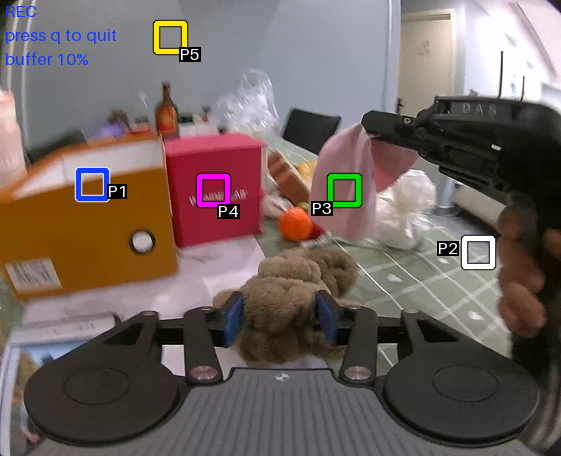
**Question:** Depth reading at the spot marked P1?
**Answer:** 17.0 cm

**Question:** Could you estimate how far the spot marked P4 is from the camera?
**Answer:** 28.3 cm

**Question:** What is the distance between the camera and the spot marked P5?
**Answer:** 82.8 cm

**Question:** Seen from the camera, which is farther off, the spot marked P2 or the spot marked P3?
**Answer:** The spot marked P2

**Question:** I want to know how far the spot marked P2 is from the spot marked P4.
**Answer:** 38.7 cm

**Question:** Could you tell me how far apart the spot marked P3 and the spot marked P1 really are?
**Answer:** 21.1 cm

